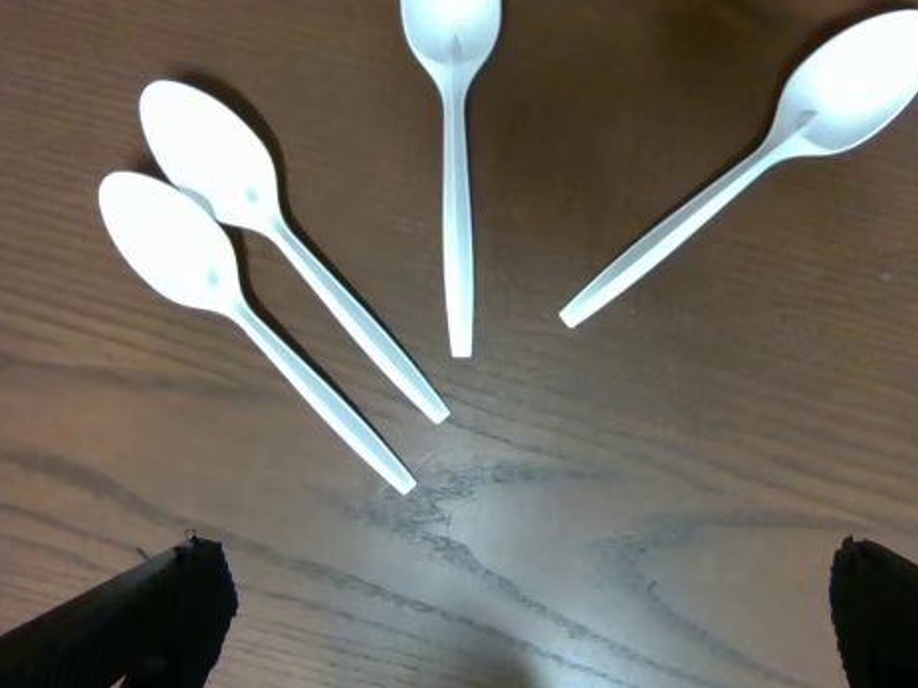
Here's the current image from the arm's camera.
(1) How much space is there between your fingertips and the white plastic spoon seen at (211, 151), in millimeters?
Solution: approx 222 millimeters
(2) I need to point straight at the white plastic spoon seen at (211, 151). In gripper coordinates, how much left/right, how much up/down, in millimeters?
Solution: 120 millimeters to the left, then 32 millimeters up
